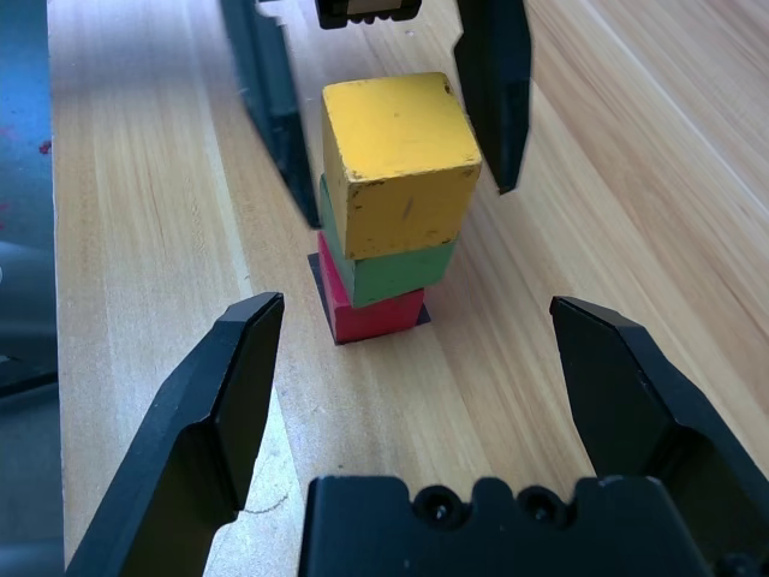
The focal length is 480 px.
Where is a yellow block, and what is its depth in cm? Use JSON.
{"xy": [401, 155], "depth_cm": 13.4}
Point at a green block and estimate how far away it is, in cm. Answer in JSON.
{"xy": [375, 279], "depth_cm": 17.3}
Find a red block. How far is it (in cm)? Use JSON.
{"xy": [391, 315], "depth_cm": 21.3}
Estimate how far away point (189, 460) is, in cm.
7.7
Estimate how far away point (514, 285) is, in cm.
25.0
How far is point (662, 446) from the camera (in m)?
0.08
